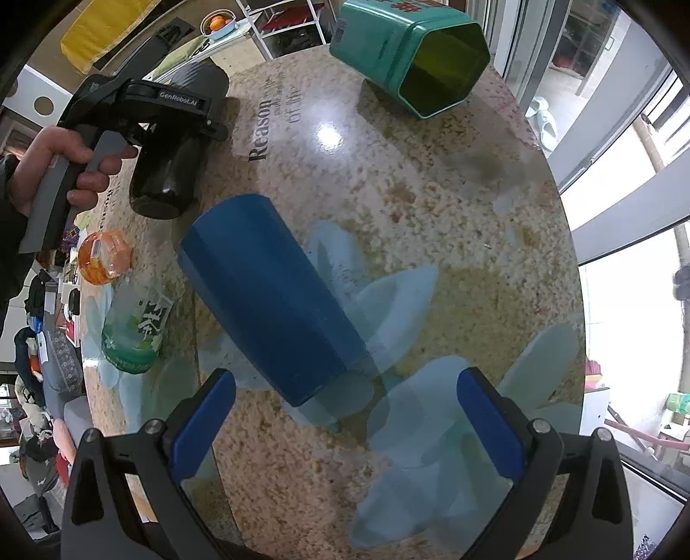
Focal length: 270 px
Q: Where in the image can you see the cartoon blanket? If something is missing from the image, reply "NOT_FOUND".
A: NOT_FOUND
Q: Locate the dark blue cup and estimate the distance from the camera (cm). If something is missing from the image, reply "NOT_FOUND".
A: (268, 297), 12.8 centimeters
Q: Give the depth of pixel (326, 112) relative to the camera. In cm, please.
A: 20.4
